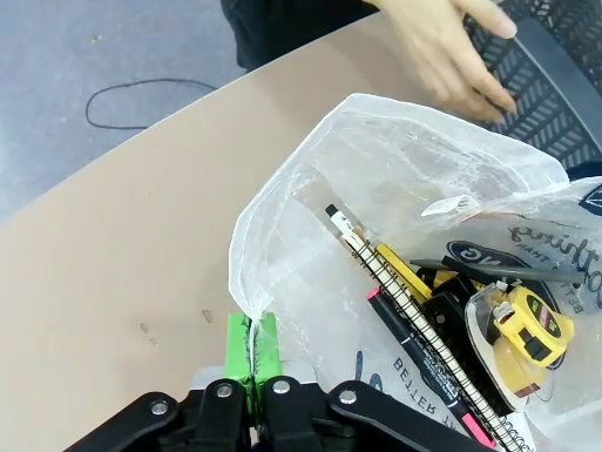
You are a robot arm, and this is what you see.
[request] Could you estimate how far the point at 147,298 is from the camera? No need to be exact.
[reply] Roughly 14 inches
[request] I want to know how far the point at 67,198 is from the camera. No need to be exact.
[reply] Roughly 15 inches
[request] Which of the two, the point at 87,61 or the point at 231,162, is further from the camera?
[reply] The point at 87,61
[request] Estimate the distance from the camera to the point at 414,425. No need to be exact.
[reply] Roughly 4 inches
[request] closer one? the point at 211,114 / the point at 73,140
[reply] The point at 211,114
